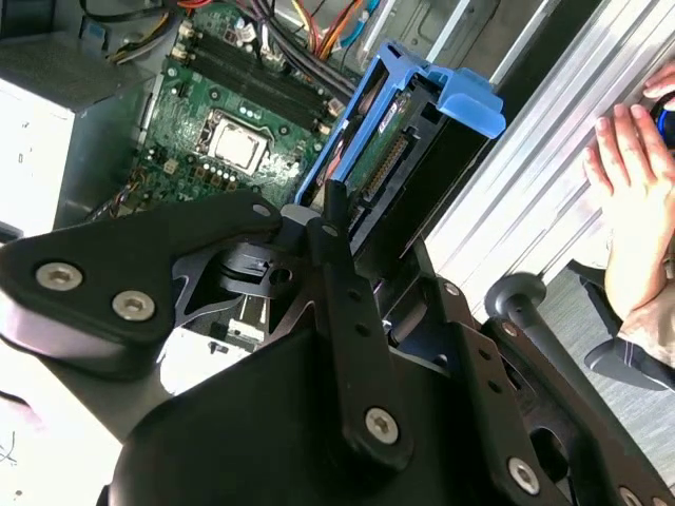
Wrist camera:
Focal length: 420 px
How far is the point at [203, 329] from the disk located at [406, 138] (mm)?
299 mm
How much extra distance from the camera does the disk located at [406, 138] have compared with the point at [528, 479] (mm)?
60 mm
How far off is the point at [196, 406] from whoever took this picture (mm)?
62 mm
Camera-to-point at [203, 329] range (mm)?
371 mm
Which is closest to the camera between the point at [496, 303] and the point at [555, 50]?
the point at [555, 50]
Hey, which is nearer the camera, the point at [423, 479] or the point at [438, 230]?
the point at [423, 479]
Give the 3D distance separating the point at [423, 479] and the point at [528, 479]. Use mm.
18 mm
